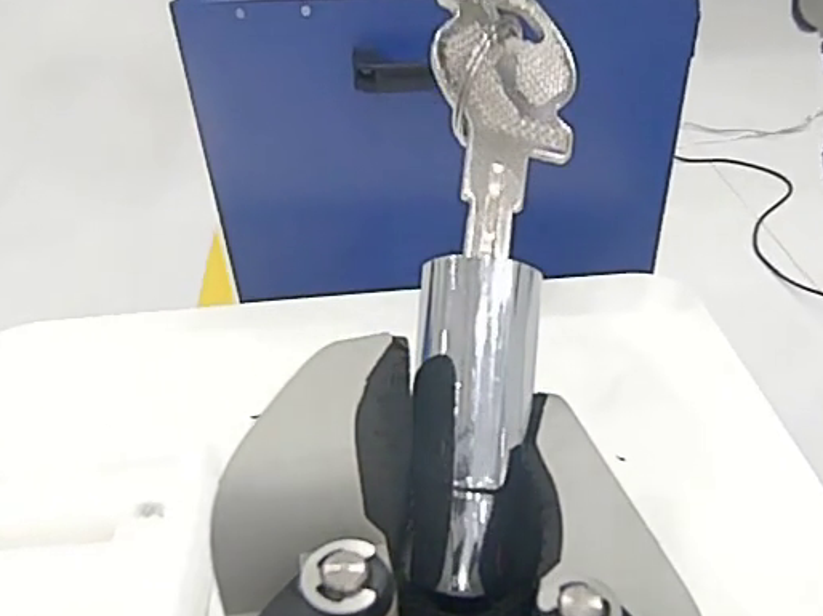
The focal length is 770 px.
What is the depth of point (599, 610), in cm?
8.6
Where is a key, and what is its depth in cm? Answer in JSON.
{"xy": [500, 56], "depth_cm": 13.0}
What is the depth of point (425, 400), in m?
0.11
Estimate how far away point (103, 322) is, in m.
0.63
